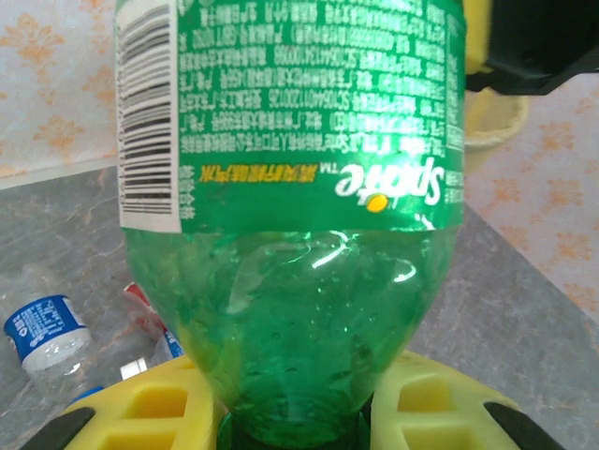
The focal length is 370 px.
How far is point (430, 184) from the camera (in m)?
0.063
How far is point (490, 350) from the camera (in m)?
0.485
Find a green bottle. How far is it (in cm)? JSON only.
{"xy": [292, 135], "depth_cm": 5.5}
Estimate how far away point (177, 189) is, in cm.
6.1
